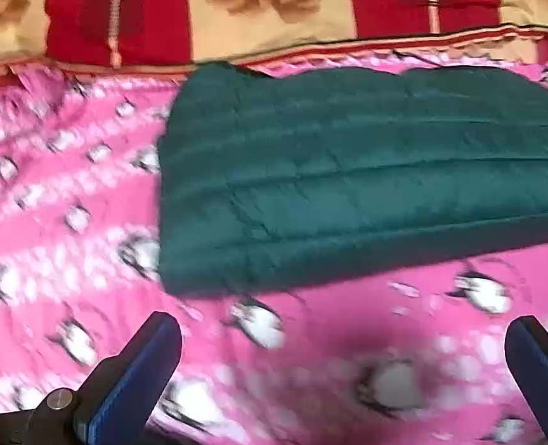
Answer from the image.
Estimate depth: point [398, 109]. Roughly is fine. 13 in.
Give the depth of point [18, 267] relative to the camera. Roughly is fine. 14 in.
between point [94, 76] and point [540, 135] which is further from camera Point [94, 76].
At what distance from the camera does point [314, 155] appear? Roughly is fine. 12 in.
